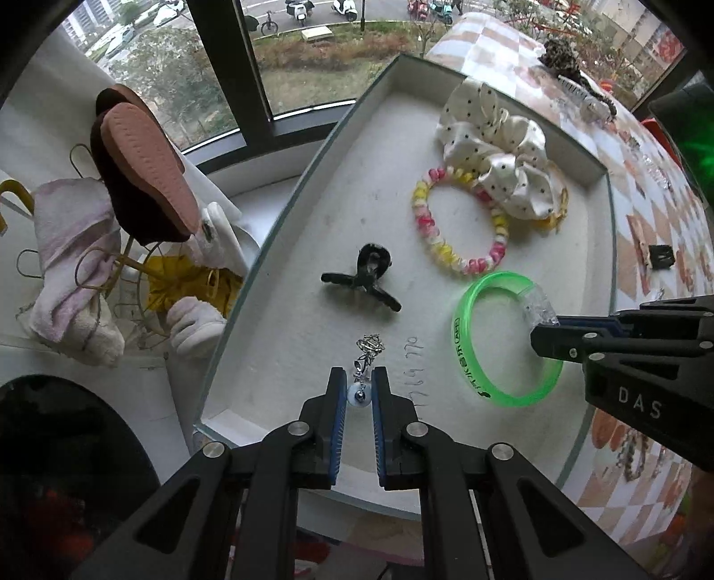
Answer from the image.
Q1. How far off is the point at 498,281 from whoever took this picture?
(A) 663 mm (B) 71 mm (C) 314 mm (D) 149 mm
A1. (D) 149 mm

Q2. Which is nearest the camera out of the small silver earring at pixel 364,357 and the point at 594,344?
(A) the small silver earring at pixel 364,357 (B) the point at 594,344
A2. (B) the point at 594,344

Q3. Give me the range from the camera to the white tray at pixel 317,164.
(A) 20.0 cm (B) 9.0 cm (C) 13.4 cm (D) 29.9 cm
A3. (C) 13.4 cm

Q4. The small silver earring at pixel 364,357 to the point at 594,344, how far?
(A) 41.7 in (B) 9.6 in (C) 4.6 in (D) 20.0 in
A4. (C) 4.6 in

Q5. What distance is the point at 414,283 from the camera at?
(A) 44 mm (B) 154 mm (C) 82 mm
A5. (B) 154 mm

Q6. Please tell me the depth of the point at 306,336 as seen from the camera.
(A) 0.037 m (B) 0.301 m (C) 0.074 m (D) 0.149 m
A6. (D) 0.149 m

